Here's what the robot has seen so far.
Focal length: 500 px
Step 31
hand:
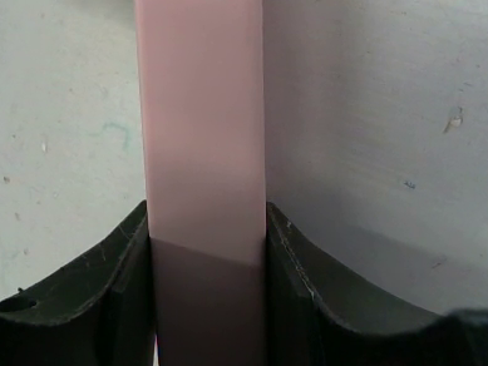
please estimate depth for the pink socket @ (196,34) 101 mm
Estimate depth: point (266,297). 120 mm
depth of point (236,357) 122 mm
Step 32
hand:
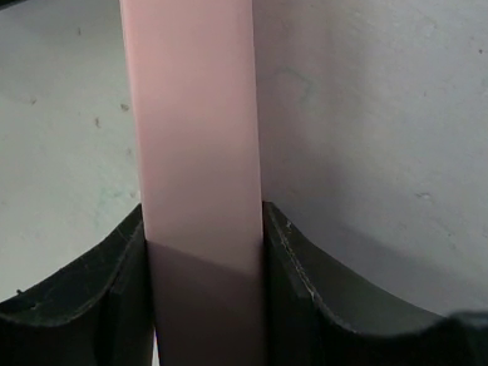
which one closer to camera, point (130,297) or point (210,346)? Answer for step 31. point (130,297)
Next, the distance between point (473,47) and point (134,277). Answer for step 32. 90 mm
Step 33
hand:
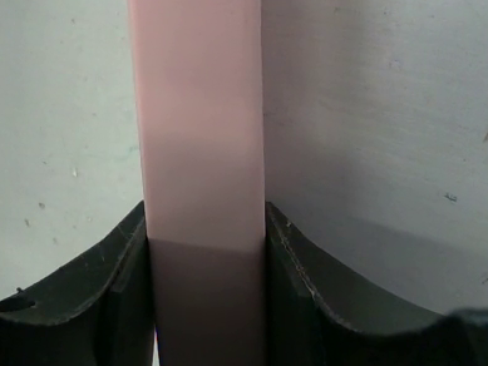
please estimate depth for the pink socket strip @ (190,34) 100 mm
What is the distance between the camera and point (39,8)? 174 mm
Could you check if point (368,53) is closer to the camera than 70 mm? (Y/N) N
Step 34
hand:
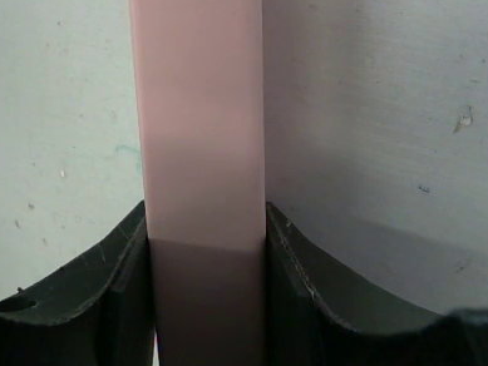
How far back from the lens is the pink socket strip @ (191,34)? 100 mm
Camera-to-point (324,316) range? 66 mm
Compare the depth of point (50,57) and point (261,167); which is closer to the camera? point (261,167)
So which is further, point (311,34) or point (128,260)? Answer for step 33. point (311,34)
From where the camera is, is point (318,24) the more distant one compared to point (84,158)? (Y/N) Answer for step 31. N
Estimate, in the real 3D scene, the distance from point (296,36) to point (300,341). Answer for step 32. 83 mm
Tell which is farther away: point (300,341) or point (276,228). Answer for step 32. point (276,228)
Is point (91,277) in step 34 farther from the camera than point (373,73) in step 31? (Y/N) N
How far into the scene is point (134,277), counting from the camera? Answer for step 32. 97 mm
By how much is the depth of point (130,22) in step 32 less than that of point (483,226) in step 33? 25 mm
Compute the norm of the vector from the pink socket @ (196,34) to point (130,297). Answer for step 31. 54 mm
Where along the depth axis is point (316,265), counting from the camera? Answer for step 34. 96 mm
